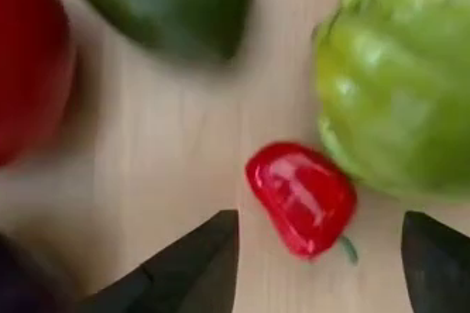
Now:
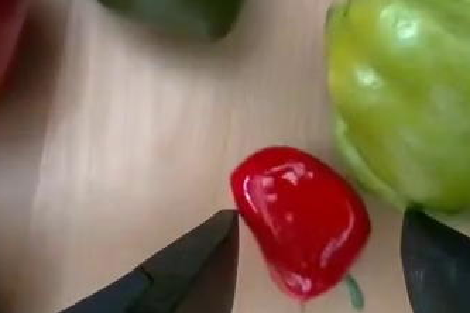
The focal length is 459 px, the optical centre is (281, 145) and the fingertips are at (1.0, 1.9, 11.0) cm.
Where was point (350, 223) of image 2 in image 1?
[340, 198]
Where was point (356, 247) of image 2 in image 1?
[347, 215]
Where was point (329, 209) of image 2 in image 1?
[323, 188]
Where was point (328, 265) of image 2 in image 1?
[326, 230]
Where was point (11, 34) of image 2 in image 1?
[68, 73]
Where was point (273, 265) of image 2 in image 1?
[283, 233]
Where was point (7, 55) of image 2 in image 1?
[66, 90]
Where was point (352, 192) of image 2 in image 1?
[340, 174]
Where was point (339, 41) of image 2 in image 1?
[322, 62]
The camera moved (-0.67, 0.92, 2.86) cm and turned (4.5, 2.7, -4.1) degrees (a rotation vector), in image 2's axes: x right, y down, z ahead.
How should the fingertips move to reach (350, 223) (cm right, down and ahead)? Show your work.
Match in image 1: (340, 198)
Lens distortion: small
Without the rotation = (340, 198) rotated by (-4.5, -2.7, 4.1) degrees = (313, 238)
Shift in x = 313 - 350 = -37 px
Pixels from centre = 313 - 281 = 32 px
Depth = (focal length · move right - pixels from centre · move ahead) / shift = (459 · (-0.67) - 32 · 2.86) / (-37) = (-307.53 - 91.52) / (-37) = -399.05 / (-37) = 10.8 cm
Right of the camera = (x - centre x) · depth / focal length = (350 - 281) · 10.8 / 459 = 1.6 cm
Down from the camera = (y - centre y) · depth / focal length = (223 - 145) · 10.8 / 459 = 1.8 cm
Offset = (right, down, depth) - fingertips = (1.6, 1.8, 10.8) - (1.0, 1.9, 11.0) = (0.6, -0.1, -0.2) cm
Would the fingertips close on that exact spot? yes
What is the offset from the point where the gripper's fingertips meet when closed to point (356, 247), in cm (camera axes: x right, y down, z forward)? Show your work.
Match in image 1: (347, 215)
Lens distortion: small
Without the rotation = (347, 215) rotated by (-4.5, -2.7, 4.1) degrees = (319, 256)
Shift in x = 319 - 356 = -37 px
Pixels from centre = 319 - 281 = 38 px
Depth = (focal length · move right - pixels from centre · move ahead) / shift = (459 · (-0.67) - 38 · 2.86) / (-37) = (-307.53 - 108.68) / (-37) = -416.21 / (-37) = 11.2 cm
Right of the camera = (x - centre x) · depth / focal length = (356 - 281) · 11.2 / 459 = 1.8 cm
Down from the camera = (y - centre y) · depth / focal length = (247 - 145) · 11.2 / 459 = 2.5 cm
Offset = (right, down, depth) - fingertips = (1.8, 2.5, 11.2) - (1.0, 1.9, 11.0) = (0.8, 0.6, 0.2) cm
Would the fingertips close on that exact spot? yes
